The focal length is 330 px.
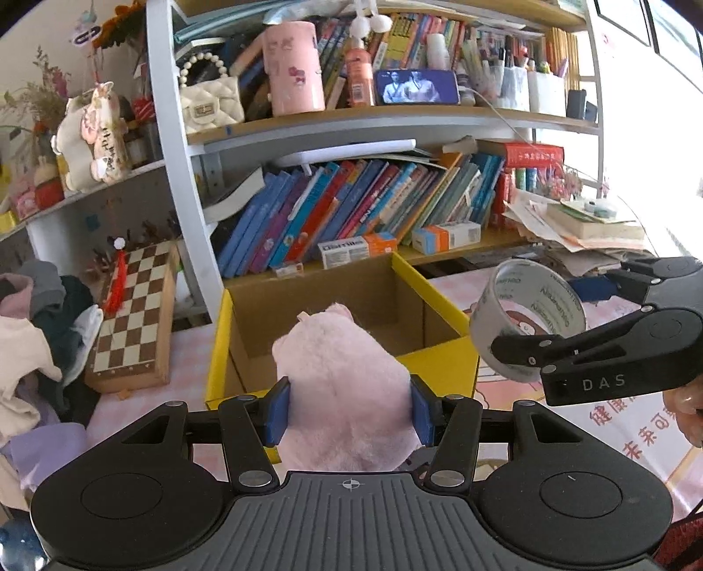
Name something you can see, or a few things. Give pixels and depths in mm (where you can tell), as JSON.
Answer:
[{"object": "open cardboard box", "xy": [433, 299], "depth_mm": 353}, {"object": "phone", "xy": [415, 87], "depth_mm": 491}, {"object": "chessboard", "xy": [132, 316], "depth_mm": 442}, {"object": "pink plush toy", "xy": [347, 387], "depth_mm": 127}, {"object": "desk", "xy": [615, 435], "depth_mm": 256}, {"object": "bookshelf", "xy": [396, 117]}]

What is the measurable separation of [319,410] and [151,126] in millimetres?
658

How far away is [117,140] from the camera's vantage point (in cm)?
41.2

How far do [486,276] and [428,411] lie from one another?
0.573 meters

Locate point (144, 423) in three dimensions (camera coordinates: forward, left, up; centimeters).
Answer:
(7.7, 6.1, -3.5)

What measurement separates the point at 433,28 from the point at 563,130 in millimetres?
477

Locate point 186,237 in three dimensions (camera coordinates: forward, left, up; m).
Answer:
(0.490, 0.279, 0.110)

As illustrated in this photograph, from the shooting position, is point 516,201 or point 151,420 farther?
point 516,201

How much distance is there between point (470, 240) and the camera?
2.157ft

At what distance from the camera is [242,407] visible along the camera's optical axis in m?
0.095

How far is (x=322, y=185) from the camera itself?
594 mm

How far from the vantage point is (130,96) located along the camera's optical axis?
17.29 inches

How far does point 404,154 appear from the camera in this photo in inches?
24.46

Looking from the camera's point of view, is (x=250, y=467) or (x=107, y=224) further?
(x=107, y=224)

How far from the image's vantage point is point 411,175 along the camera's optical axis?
0.627 meters

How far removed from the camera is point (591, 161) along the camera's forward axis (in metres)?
0.640

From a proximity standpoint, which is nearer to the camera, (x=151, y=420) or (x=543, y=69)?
(x=151, y=420)

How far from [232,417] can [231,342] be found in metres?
0.296
